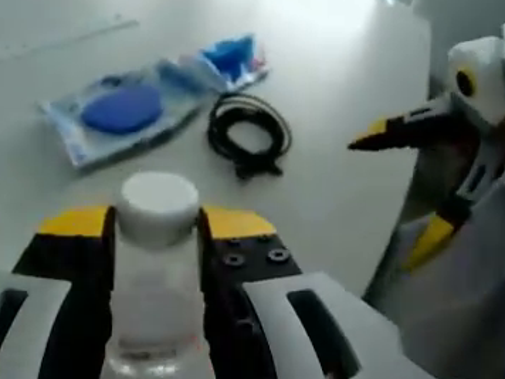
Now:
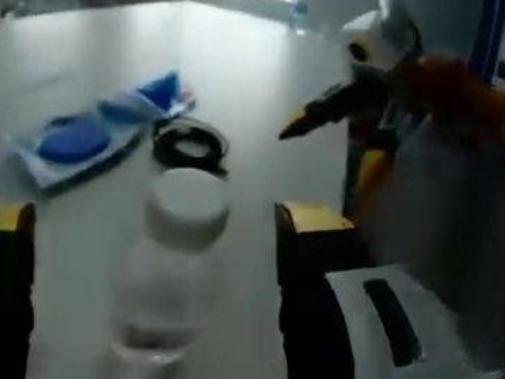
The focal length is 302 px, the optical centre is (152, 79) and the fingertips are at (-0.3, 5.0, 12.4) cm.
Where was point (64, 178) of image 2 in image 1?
[102, 156]
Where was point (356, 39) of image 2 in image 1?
[467, 68]
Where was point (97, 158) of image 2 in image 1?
[143, 134]
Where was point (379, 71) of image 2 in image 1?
[481, 118]
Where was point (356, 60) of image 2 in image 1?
[460, 92]
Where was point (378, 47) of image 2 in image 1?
[488, 87]
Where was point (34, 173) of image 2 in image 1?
[69, 149]
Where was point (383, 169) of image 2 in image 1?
[445, 241]
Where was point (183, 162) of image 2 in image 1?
[234, 153]
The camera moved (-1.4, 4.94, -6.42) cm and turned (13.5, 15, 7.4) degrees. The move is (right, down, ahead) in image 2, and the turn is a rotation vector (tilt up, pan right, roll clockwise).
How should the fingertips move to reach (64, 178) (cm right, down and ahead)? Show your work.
Match in image 1: (102, 156)
Lens distortion: small
With the camera's turn undone = (102, 156) rotated by (-13.5, -15, -7.4) degrees = (23, 262)
Shift in y = 262 - 178 = 84 px
Pixels from centre = 262 - 79 = 183 px
Depth = (focal length × move down - pixels from centre × move ahead) / shift = (302 × 4.94 - 183 × (-6.42)) / 84 = (1491.88 - (-1174.86)) / 84 = 2666.74 / 84 = 31.7 cm
Right of the camera ≈ -9.9 cm
Down from the camera ≈ 11.1 cm
From the fingertips = (right, down, depth) - fingertips = (-9.9, 11.1, 31.7) - (-0.3, 5.0, 12.4) = (-9.6, 6.1, 19.3) cm
If I closed now, would that point be between the fingertips? no
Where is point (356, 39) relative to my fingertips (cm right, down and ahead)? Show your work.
Match in image 1: (467, 68)
Lens distortion: too large to triangulate
Depth ≈ 24.8 cm
Right of the camera ≈ 20.4 cm
Down from the camera ≈ -4.0 cm
From the fingertips = (right, down, depth) - fingertips = (20.4, -4.0, 24.8) - (-0.3, 5.0, 12.4) = (20.7, -9.0, 12.4) cm
If I closed now, would that point be between the fingertips? no
